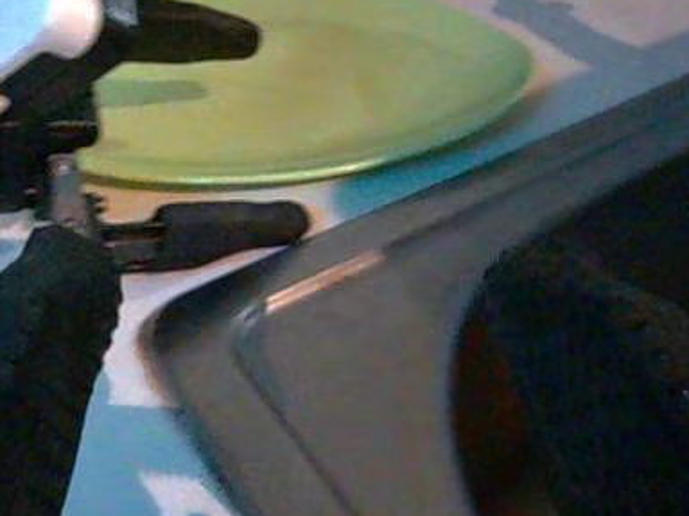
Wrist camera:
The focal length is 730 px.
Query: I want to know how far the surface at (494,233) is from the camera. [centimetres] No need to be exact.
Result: About 25 centimetres
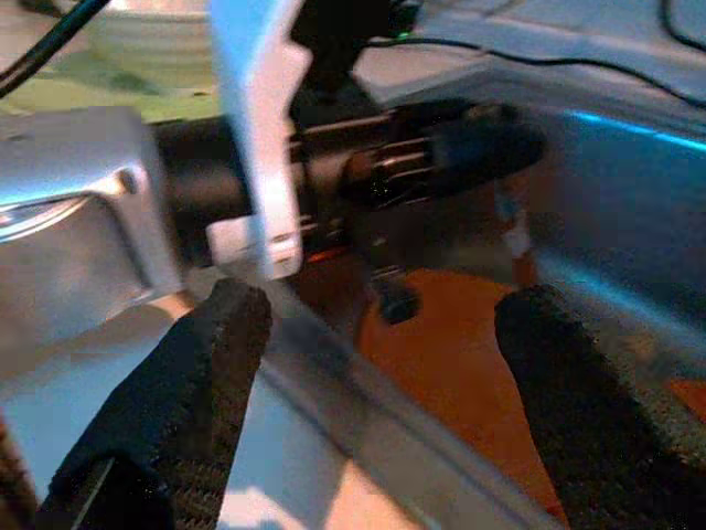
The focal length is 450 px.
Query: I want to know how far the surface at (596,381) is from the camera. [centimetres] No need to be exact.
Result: About 7 centimetres
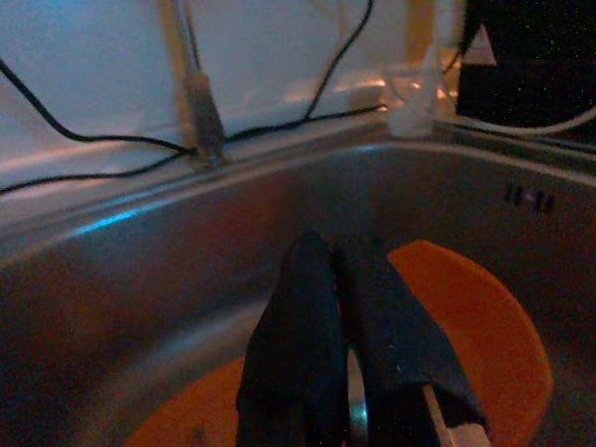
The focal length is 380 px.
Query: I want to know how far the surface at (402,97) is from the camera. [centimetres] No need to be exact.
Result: About 42 centimetres
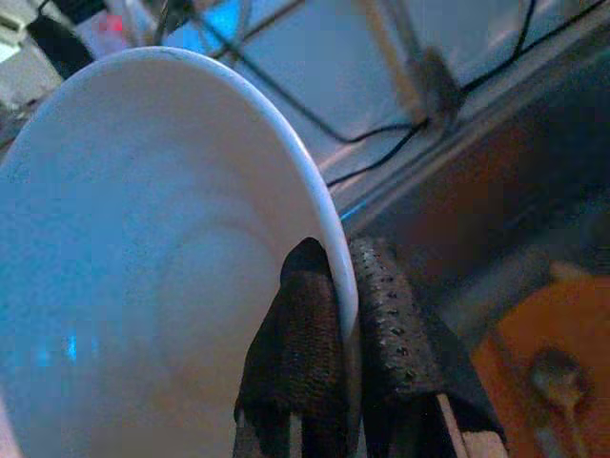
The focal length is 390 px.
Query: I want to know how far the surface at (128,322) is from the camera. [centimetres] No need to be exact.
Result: About 16 centimetres
